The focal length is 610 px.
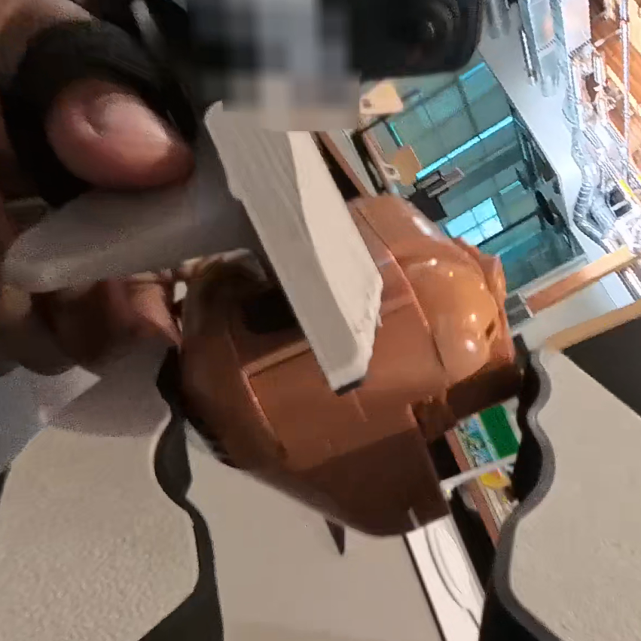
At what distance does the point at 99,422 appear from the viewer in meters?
0.100

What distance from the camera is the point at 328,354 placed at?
0.089 meters

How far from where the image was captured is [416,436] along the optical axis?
10.6cm

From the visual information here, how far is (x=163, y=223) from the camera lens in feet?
0.353
